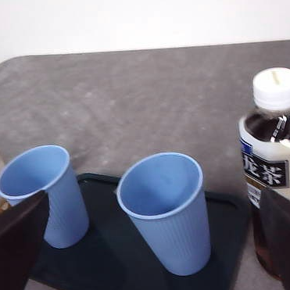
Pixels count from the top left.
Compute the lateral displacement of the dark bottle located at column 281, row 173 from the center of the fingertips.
8.9cm right, approximately.
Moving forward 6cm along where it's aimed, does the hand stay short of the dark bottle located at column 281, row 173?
Yes.
